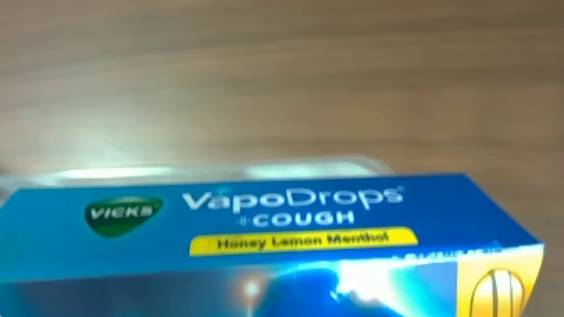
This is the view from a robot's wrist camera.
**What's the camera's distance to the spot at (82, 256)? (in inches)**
2.3 inches

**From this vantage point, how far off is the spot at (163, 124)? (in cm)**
42.6 centimeters

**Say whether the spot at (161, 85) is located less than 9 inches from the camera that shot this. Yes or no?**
no

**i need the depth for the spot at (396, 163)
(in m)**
0.360 meters

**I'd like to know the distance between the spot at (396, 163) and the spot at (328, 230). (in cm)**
31.0 centimeters

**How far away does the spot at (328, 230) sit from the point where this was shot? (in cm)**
6.2 centimeters

